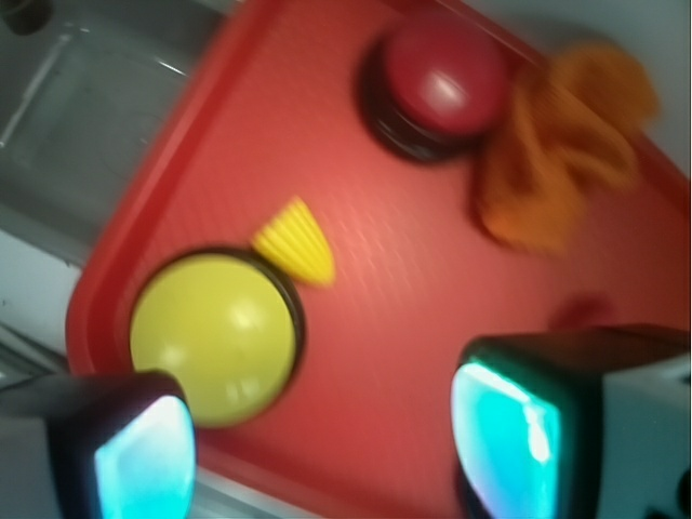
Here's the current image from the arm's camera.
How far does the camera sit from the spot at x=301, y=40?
~20.2 cm
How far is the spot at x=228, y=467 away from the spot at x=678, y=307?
~31.8 cm
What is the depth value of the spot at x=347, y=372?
~19.1 cm
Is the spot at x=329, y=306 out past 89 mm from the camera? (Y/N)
Y
